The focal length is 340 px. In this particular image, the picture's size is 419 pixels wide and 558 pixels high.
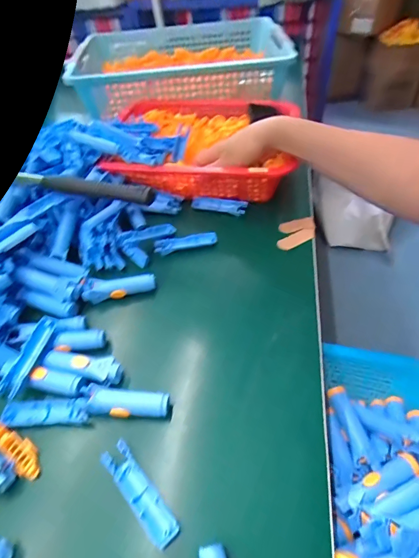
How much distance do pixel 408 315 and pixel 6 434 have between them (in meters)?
1.270

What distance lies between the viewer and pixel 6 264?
13.80 inches

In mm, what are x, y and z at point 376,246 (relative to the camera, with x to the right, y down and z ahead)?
(700, -135, 1415)

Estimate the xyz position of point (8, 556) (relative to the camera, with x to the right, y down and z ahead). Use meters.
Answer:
(-0.138, 0.191, 0.232)

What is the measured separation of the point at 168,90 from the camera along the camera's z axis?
22.83 inches

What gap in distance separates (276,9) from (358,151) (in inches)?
39.74

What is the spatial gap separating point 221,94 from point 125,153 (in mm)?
237

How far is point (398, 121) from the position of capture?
2.227 meters

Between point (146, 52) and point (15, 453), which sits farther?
point (146, 52)

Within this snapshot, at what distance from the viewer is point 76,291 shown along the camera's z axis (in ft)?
1.197

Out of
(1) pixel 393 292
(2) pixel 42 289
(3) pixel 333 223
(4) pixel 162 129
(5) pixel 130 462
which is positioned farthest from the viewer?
(3) pixel 333 223

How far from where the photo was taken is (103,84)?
1.815 ft

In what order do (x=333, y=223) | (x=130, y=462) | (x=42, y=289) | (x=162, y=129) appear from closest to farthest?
(x=130, y=462)
(x=42, y=289)
(x=162, y=129)
(x=333, y=223)

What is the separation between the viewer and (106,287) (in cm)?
37.0

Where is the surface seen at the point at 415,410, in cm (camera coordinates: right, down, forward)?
(21.0, 13.4, 34.3)

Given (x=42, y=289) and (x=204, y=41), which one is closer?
(x=42, y=289)

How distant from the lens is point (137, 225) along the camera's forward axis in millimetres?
454

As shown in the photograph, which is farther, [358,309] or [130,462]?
[358,309]

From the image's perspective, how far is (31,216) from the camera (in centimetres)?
38.3

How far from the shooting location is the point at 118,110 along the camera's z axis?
592 millimetres

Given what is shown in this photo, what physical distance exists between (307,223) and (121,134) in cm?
28.5

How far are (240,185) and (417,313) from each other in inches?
41.47

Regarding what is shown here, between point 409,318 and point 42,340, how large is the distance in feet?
4.066
